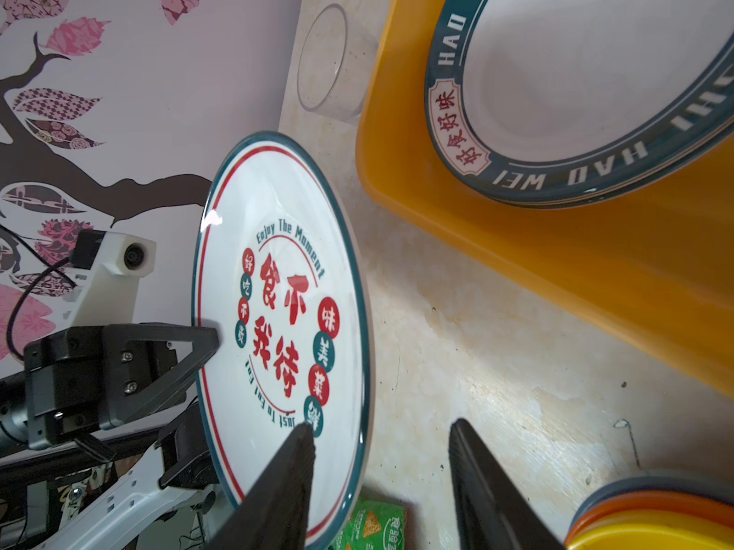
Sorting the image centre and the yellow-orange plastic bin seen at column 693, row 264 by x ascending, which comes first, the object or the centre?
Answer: the centre
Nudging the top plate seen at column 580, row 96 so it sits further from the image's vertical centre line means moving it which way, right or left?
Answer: right
